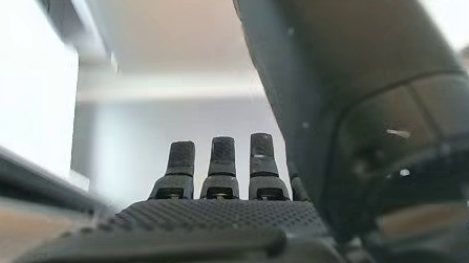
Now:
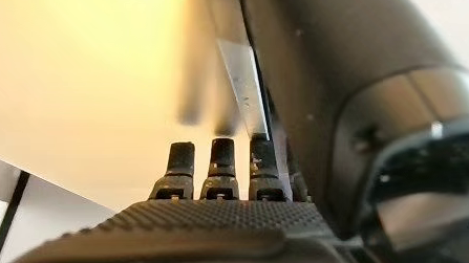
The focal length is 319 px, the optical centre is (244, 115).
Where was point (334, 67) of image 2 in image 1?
on the gripper
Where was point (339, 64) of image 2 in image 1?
on the gripper
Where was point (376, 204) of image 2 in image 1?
on the gripper
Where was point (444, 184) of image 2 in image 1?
on the gripper
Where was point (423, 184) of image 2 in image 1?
on the gripper
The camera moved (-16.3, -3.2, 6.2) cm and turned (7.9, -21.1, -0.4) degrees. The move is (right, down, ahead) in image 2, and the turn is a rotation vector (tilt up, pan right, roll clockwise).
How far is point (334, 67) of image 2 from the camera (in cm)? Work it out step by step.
Same point in image 1: it moves with the camera, so can't triangulate
Estimated depth: about 5.0 cm
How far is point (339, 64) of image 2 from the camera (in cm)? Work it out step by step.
Same point in image 1: it moves with the camera, so can't triangulate
Estimated depth: about 4.9 cm
